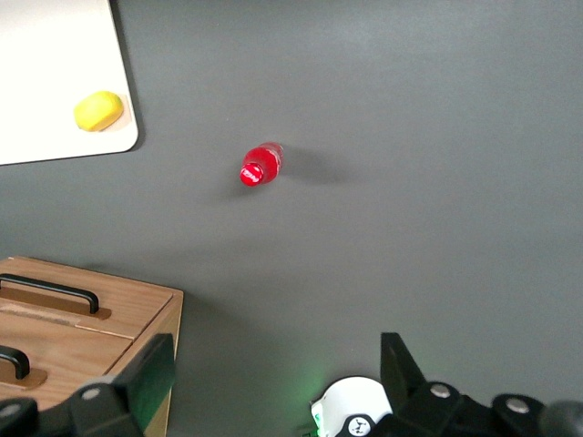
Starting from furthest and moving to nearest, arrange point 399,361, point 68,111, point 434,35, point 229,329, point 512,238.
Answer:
point 229,329
point 512,238
point 68,111
point 434,35
point 399,361

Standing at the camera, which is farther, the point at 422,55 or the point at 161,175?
the point at 161,175

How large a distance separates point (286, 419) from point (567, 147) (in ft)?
2.440

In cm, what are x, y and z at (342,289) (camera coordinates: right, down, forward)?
(8.7, 13.3, 65.9)

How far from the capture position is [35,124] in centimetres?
58.7

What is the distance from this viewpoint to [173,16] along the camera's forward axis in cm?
53.7

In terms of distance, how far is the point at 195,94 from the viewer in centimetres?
56.8

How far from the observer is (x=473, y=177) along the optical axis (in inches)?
23.37

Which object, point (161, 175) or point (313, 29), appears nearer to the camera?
point (313, 29)

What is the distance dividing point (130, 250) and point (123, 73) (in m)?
0.309

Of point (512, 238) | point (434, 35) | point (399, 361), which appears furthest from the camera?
point (512, 238)

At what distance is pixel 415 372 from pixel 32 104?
709 millimetres

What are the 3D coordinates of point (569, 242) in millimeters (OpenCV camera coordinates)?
(490, 42, 621)

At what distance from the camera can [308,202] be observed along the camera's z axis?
61.3cm

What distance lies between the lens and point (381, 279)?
65.1 cm

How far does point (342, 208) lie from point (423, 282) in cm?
20.9

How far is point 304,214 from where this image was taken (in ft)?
2.032

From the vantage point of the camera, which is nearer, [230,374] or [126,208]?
[126,208]

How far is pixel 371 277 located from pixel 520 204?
11.32 inches

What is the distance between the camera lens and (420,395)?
9.4cm

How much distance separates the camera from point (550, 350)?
2.244ft

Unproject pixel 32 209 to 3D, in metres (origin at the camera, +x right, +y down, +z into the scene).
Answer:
(-0.479, -0.017, 0.632)

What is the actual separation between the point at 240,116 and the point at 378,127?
22.8cm
